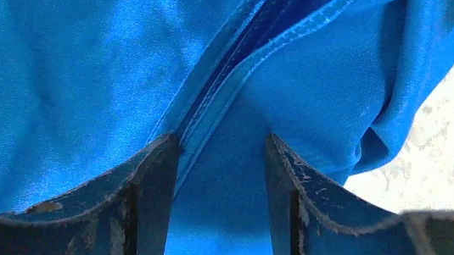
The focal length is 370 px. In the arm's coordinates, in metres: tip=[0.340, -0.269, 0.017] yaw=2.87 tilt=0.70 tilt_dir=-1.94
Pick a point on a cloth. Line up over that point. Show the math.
Cloth: pixel (221, 19)
Where the gripper would land: (219, 138)
Offset right in the image ≈ 0.001 m
Offset up in the image ≈ 0.048 m
Image right, in the arm's axes = (cos(yaw), sin(yaw)) = (cos(2.87), sin(2.87)) = (-0.963, 0.268)
Image up, in the arm's axes = (-sin(yaw), cos(yaw)) = (-0.268, -0.963)
Move = offset right × image right + offset up × image up = 0.001 × (-0.963, 0.268) + 0.048 × (-0.268, -0.963) = (-0.014, -0.046) m
Goal = tip + move = (0.340, -0.269) + (-0.014, -0.046) = (0.326, -0.315) m
Distance to move = √((-0.014)² + (-0.046)²) = 0.048 m
Lined up before the move (within 0.02 m)? 0.048 ≥ 0.02, so no
